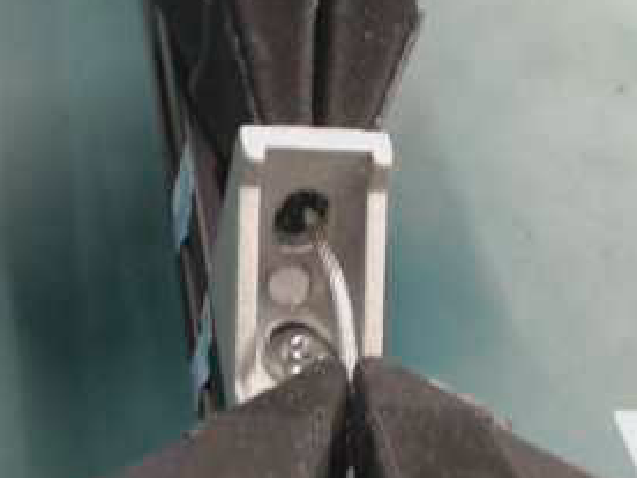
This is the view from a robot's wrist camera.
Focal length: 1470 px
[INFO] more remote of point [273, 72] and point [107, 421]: Point [107, 421]
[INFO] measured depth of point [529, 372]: 25 cm
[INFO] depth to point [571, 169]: 29 cm
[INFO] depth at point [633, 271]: 27 cm
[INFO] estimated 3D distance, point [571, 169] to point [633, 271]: 3 cm
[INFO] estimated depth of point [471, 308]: 26 cm
